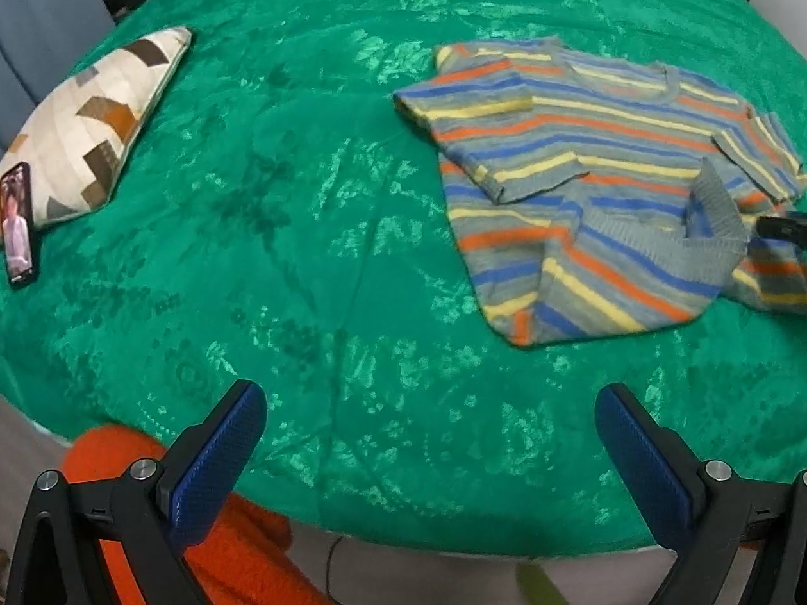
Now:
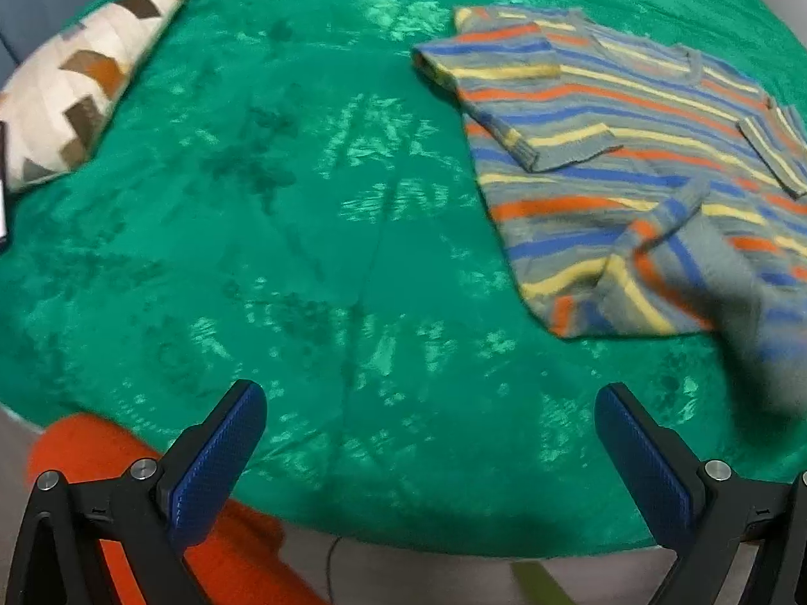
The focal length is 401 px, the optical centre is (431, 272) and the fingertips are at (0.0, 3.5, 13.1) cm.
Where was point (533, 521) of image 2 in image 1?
[504, 519]
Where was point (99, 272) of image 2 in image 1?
[124, 302]
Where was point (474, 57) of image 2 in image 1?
[449, 98]
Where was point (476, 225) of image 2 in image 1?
[447, 256]
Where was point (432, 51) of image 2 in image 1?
[410, 95]
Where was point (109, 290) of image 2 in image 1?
[133, 318]
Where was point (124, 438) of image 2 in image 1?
[146, 444]
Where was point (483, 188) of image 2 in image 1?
[452, 223]
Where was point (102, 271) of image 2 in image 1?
[126, 302]
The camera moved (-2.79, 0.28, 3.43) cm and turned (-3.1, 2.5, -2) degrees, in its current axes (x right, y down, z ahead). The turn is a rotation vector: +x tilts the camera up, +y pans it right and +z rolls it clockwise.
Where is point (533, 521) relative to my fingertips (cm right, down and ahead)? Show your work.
Match in image 1: (504, 519)
Lens distortion: too large to triangulate
Estimated depth ≈ 18.1 cm
Right of the camera ≈ 5.5 cm
Down from the camera ≈ 13.5 cm
Offset = (right, down, depth) − fingertips = (5.5, 13.5, 18.1) − (0.0, 3.5, 13.1) = (5.5, 10.0, 5.0) cm
Between the fingers? no
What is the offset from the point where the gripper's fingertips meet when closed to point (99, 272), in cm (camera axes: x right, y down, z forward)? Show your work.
Match in image 1: (124, 302)
Lens distortion: too large to triangulate
Estimated depth ≈ 21.7 cm
Right of the camera ≈ -24.2 cm
Down from the camera ≈ 0.0 cm
Offset = (right, down, depth) − fingertips = (-24.2, 0.0, 21.7) − (0.0, 3.5, 13.1) = (-24.2, -3.5, 8.6) cm
Between the fingers? no
